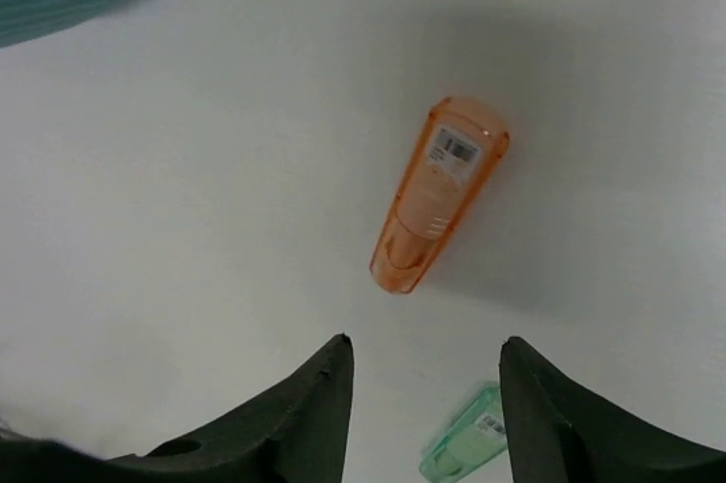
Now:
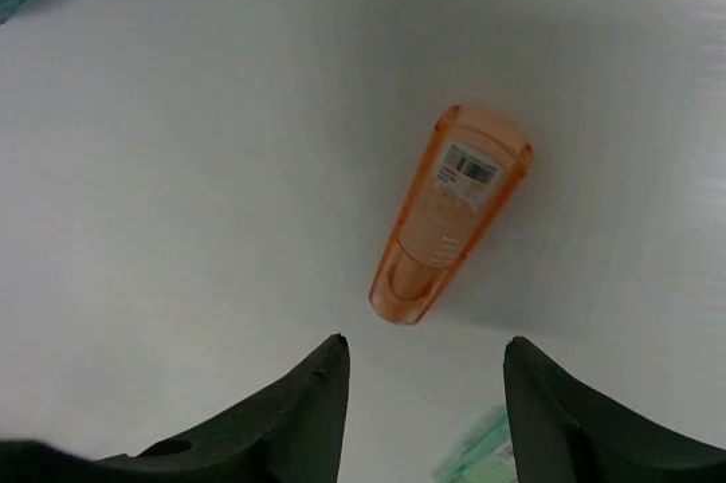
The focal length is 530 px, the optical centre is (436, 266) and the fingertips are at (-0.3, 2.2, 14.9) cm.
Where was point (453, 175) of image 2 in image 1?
[442, 154]
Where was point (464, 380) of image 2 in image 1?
[453, 353]
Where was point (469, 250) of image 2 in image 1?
[455, 223]
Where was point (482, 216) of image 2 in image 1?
[466, 191]
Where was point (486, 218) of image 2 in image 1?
[469, 193]
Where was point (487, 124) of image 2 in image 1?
[472, 112]
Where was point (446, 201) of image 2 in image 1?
[436, 178]
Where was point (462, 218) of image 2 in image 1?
[449, 192]
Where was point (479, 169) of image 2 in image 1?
[463, 149]
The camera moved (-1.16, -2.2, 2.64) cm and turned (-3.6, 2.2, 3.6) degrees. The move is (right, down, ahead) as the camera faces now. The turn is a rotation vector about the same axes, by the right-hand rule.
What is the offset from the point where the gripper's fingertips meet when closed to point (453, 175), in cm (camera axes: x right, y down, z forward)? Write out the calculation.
Same point in image 1: (442, 154)
Lens distortion: small
Without the rotation = (442, 154) rotated by (3.6, -2.2, -3.6) degrees = (413, 119)
Shift in y = 119 - 175 = -56 px
Pixels from centre = 119 - 266 = -147 px
Depth = (focal length * move down - pixels from centre * move ahead) / shift = (530 * (-2.2) - (-147) * 2.64) / (-56) = (-1166 - (-388.08)) / (-56) = -777.92 / (-56) = 13.9 cm
Right of the camera = (x - centre x) * depth / focal length = (453 - 436) * 13.9 / 530 = 0.4 cm
Down from the camera = (y - centre y) * depth / focal length = (175 - 266) * 13.9 / 530 = -2.4 cm
From the fingertips = (right, down, depth) - fingertips = (0.4, -2.4, 13.9) - (-0.3, 2.2, 14.9) = (0.7, -4.6, -1.0) cm
Is that point where the fingertips would close? no
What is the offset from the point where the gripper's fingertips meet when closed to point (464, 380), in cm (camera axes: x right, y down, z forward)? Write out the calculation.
Same point in image 1: (453, 353)
Lens distortion: small
Without the rotation = (453, 353) rotated by (3.6, -2.2, -3.6) degrees = (437, 318)
Shift in y = 318 - 380 = -62 px
Pixels from centre = 318 - 266 = 52 px
Depth = (focal length * move down - pixels from centre * move ahead) / shift = (530 * (-2.2) - 52 * 2.64) / (-62) = (-1166 - 137.28) / (-62) = -1303.28 / (-62) = 21.0 cm
Right of the camera = (x - centre x) * depth / focal length = (464 - 436) * 21.0 / 530 = 1.1 cm
Down from the camera = (y - centre y) * depth / focal length = (380 - 266) * 21.0 / 530 = 4.5 cm
From the fingertips = (right, down, depth) - fingertips = (1.1, 4.5, 21.0) - (-0.3, 2.2, 14.9) = (1.4, 2.3, 6.1) cm
Is that point where the fingertips would close? no
